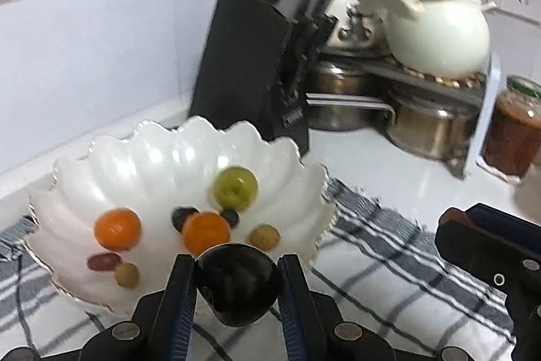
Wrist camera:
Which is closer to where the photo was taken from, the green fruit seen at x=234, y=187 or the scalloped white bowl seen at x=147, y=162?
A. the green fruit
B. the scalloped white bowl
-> A. the green fruit
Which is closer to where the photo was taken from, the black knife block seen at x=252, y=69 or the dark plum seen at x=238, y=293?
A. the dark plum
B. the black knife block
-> A. the dark plum
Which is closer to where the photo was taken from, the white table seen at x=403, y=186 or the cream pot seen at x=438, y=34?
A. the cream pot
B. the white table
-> A. the cream pot
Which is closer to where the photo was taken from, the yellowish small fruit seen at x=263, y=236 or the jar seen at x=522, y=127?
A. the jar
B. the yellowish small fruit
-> B. the yellowish small fruit
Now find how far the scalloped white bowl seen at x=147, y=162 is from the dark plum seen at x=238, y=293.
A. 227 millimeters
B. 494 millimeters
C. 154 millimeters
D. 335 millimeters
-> D. 335 millimeters
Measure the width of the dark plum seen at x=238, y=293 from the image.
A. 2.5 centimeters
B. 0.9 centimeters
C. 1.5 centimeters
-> A. 2.5 centimeters
